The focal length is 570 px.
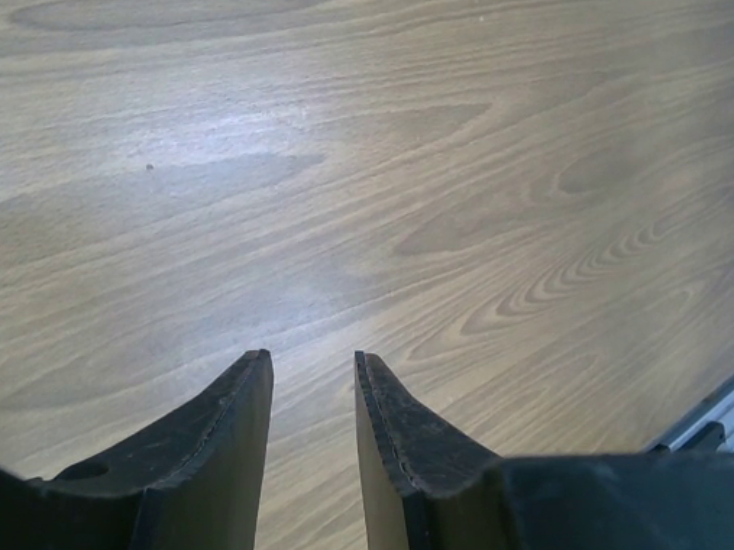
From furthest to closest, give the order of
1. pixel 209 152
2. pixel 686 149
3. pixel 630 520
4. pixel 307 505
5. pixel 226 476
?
pixel 686 149 → pixel 307 505 → pixel 209 152 → pixel 226 476 → pixel 630 520

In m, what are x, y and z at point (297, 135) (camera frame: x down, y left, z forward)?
(-0.073, 0.037, 0.297)

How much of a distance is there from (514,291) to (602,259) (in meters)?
0.107

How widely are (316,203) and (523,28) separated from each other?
0.671ft

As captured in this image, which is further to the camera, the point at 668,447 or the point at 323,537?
the point at 668,447

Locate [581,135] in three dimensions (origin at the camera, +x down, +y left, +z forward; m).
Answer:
(-0.105, -0.160, 0.438)

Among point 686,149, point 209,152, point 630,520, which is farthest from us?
point 686,149

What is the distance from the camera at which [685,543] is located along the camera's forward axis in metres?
0.031

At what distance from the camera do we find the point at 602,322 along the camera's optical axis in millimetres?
469

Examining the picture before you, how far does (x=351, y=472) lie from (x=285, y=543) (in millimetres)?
54

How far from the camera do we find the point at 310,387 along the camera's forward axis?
31.0 cm

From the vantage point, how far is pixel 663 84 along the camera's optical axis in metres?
0.501

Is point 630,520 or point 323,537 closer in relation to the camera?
point 630,520

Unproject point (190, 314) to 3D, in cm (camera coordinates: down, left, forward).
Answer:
(1.9, 8.5, 26.8)

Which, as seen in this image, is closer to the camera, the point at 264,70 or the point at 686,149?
the point at 264,70

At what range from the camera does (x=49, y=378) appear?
0.233m

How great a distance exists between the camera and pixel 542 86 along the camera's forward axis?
40.9 centimetres

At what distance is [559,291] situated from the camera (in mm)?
434

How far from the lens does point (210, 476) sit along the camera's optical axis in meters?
0.074

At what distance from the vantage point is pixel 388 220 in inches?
13.21

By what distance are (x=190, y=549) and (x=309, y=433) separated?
0.832ft

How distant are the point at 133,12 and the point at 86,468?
23.5cm

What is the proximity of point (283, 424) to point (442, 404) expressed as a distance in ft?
0.382
